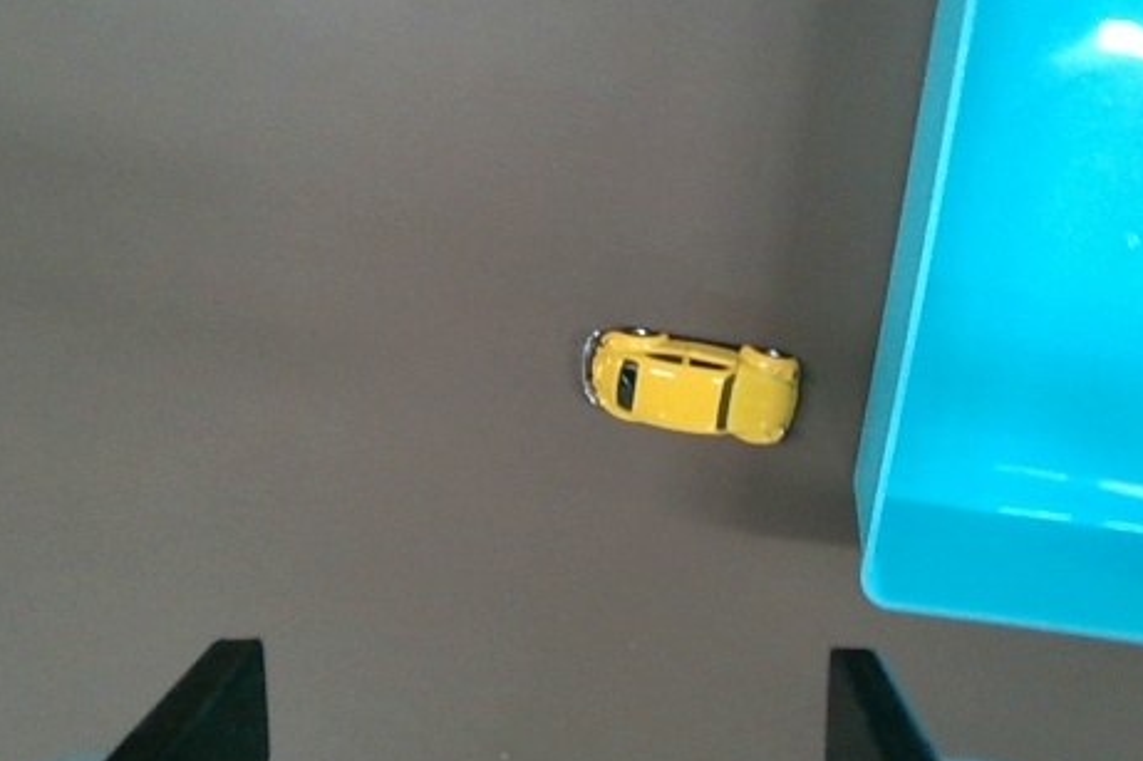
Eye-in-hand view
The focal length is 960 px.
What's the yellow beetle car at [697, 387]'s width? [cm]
The real-world width of the yellow beetle car at [697, 387] is close to 5 cm.
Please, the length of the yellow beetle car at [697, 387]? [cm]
The actual length of the yellow beetle car at [697, 387] is close to 11 cm.
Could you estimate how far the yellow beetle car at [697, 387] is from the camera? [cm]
In this image, the depth of the yellow beetle car at [697, 387] is roughly 48 cm.
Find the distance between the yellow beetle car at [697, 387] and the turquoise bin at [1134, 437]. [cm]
Taking depth into account, the yellow beetle car at [697, 387] and the turquoise bin at [1134, 437] are 23 cm apart.
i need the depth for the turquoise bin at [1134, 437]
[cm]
The camera is separated from the turquoise bin at [1134, 437] by 49 cm.
